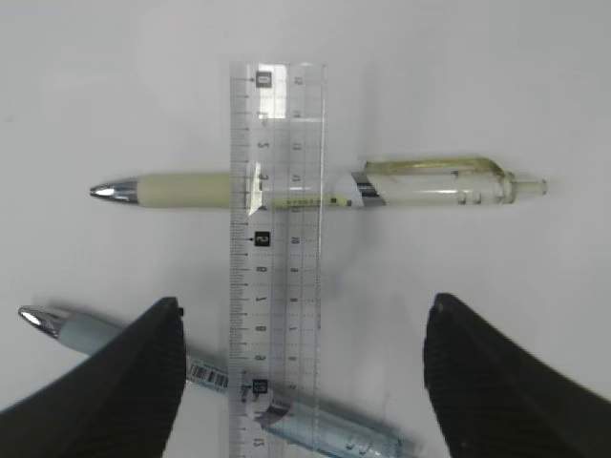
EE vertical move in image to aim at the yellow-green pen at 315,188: up
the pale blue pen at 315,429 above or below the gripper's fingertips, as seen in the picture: below
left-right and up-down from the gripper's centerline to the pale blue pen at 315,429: right: 0.4 centimeters; down: 6.4 centimeters
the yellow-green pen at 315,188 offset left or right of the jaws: right: 0.5 centimeters
